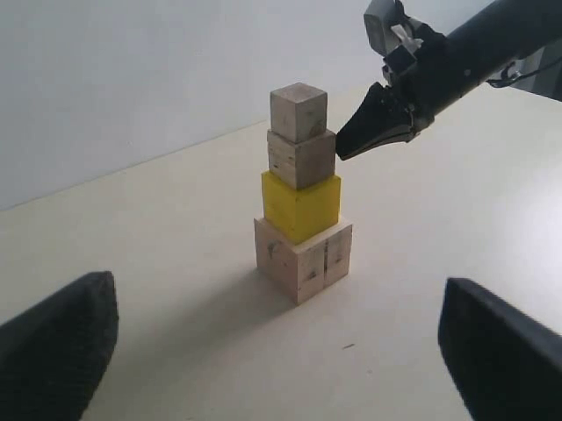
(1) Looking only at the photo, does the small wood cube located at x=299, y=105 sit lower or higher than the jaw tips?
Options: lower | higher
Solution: higher
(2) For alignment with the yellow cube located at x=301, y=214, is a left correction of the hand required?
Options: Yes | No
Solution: No
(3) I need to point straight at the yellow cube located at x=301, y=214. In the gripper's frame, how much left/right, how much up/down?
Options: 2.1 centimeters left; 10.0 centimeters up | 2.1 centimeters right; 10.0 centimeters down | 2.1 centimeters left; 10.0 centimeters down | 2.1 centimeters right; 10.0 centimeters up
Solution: 2.1 centimeters right; 10.0 centimeters down
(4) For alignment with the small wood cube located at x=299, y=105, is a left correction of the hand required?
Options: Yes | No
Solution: No
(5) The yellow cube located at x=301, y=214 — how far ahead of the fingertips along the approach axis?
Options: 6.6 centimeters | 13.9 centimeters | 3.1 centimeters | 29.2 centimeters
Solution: 29.2 centimeters
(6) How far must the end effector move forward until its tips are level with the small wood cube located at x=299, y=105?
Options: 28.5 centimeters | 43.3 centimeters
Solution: 28.5 centimeters
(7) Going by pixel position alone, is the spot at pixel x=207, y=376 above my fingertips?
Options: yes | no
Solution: no
